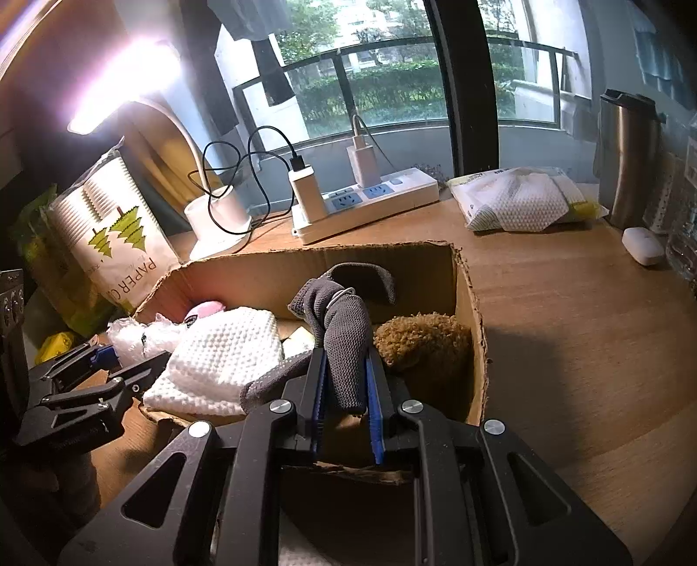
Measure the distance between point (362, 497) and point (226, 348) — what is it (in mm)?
125

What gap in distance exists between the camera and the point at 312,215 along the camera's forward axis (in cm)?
30.1

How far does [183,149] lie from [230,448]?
431mm

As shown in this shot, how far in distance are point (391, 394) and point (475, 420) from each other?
1.33 inches

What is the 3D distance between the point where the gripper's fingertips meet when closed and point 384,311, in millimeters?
74

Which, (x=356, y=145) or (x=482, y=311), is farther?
(x=356, y=145)

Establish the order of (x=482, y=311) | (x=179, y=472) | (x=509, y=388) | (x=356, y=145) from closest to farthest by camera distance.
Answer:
(x=179, y=472)
(x=509, y=388)
(x=482, y=311)
(x=356, y=145)

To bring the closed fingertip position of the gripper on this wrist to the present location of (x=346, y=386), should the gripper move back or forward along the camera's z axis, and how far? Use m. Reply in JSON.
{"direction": "back", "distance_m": 0.028}

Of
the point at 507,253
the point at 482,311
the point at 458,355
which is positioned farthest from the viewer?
the point at 507,253

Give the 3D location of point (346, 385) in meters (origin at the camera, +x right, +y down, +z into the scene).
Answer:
(0.001, 0.040, 0.101)

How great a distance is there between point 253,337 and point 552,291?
9.48 inches

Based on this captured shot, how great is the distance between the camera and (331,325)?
0.414 ft

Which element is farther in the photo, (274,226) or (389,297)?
(274,226)

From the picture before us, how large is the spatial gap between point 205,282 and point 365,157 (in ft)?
0.789

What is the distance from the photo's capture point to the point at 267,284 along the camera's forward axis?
0.702ft

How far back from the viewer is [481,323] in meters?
0.108

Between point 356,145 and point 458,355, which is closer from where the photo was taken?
point 458,355

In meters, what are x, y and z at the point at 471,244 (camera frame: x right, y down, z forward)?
(0.128, -0.039, 0.247)

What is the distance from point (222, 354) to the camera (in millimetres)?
152

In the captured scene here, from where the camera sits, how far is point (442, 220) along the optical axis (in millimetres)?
290

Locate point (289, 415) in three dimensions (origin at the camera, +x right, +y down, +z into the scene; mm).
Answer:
(-17, 39, 72)

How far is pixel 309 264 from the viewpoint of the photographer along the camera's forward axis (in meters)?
0.191

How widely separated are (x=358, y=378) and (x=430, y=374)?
3.0 centimetres

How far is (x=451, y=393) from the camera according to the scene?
0.112 metres

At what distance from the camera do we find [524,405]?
0.421ft

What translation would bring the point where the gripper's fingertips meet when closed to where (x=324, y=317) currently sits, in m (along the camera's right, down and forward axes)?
(-0.012, -0.019, 0.011)

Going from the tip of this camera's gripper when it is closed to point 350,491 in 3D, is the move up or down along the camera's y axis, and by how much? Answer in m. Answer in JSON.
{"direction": "down", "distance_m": 0.085}
